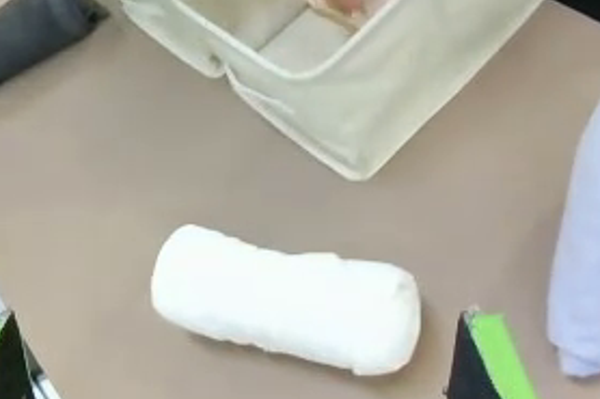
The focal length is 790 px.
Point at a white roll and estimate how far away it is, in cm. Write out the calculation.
Location: (331, 309)
Edges: (277, 349), (296, 254)
Apparent size = √((296 - 277)² + (349 - 254)²) = 97 px
Real size ≈ 7.4 cm
Depth = focal length · real size / apparent size = 790 · 7.4 / 97 = 60.3 cm
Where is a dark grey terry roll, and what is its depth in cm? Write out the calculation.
Location: (46, 16)
Edges: (2, 5), (39, 60)
Apparent size = √((39 - 2)² + (60 - 5)²) = 66 px
Real size ≈ 8.6 cm
Depth = focal length · real size / apparent size = 790 · 8.6 / 66 = 102.9 cm
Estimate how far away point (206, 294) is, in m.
0.604
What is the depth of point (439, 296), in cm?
59.9
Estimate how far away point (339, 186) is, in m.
0.698
